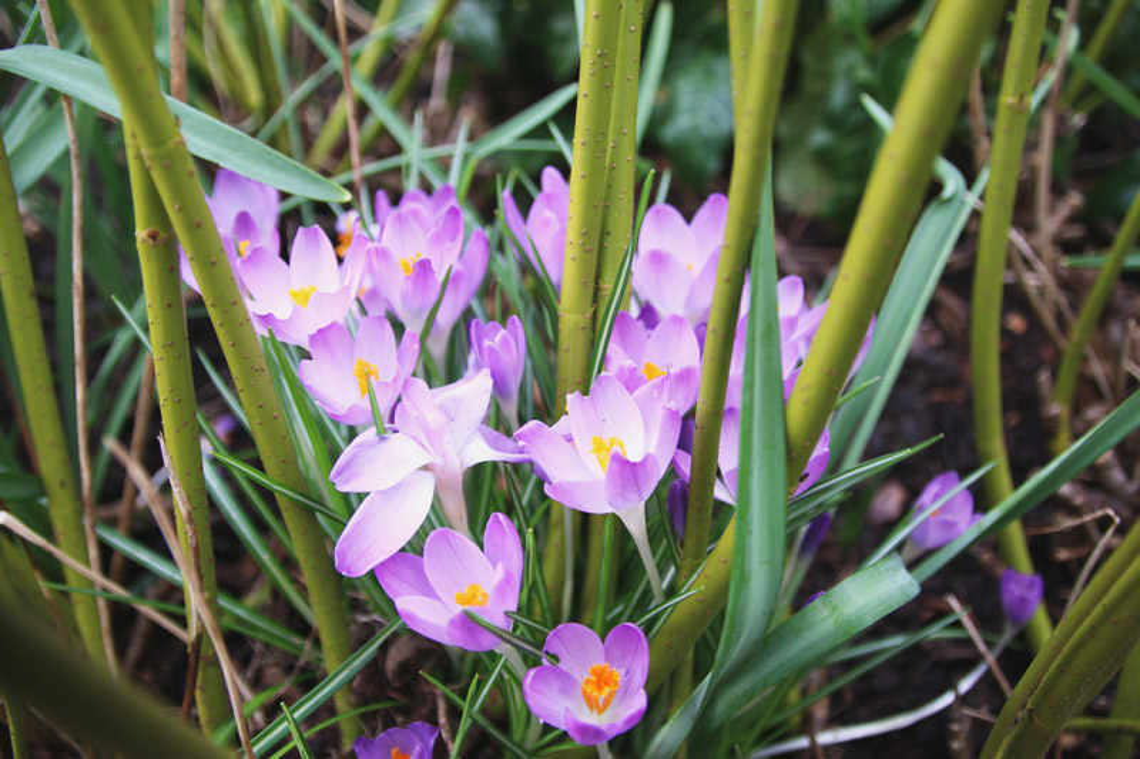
Operator: Give your best guess for how wide the green plant stalk at [178, 413] is. No need to be exact. Tell me briefly.
Robot: 1 cm, roughly.
Operator: Find the true width of the purple crocus flower at [609, 454]. No need to be exact. Tell me briefly.
Robot: Around 4 cm, I'd say.
Operator: What's the 3D distance the flower petal at [384, 524] to the green plant stalk at [178, 413]? No need to be exact. Tell me briefly.
Robot: About 8 cm apart.
Operator: How far off is the green plant stalk at [178, 413] from whoever took this picture? No need to be exact. Tell me briefly.
Robot: 34 cm or so.
Operator: how long the flower petal at [384, 524] is? No need to be exact. Tell me briefly.
Robot: Estimated 4 cm.
